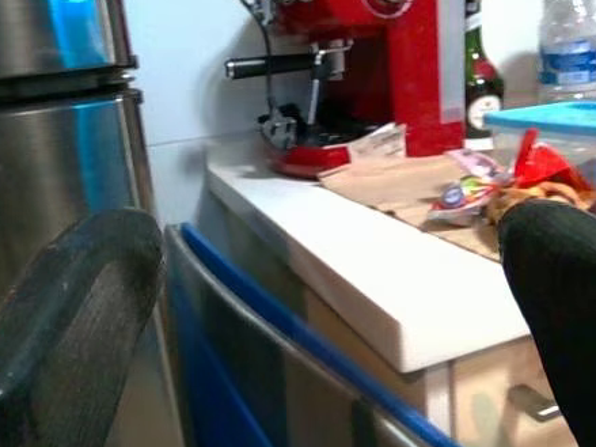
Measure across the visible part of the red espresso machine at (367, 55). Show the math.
Physical size ≈ 25.2 cm
Edge pixels: (265, 55), (462, 56)
Size in pixels = √((462 − 265)² + (56 − 55)²) = 197 px
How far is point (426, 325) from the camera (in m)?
0.329
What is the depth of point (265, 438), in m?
0.474
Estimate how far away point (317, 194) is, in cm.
61.1
